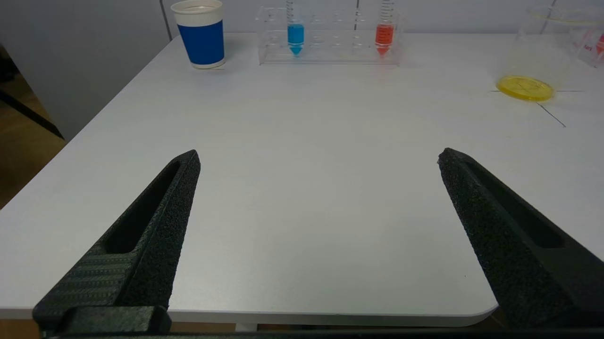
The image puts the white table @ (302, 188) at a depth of 30 cm.
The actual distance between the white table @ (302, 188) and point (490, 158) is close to 21 cm.
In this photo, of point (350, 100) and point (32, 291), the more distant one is point (350, 100).
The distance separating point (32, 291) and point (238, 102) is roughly 30 cm.
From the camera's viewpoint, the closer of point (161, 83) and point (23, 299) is point (23, 299).
